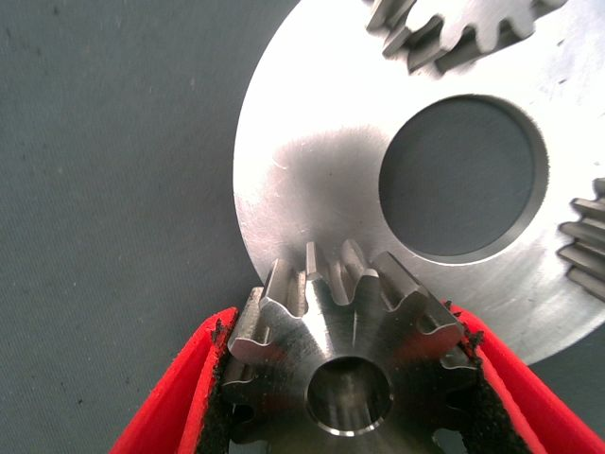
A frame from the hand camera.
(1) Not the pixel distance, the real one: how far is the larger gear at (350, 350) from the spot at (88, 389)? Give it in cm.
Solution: Somewhere around 11.2 centimetres.
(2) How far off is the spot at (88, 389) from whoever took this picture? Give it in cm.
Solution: That's 12.9 centimetres.
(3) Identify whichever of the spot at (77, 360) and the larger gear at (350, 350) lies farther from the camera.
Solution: That would be the spot at (77, 360).
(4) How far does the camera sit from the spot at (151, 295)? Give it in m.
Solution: 0.123 metres.
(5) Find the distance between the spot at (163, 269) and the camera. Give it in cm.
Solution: Roughly 12.1 centimetres from the viewpoint.
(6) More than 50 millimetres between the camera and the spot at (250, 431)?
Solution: yes
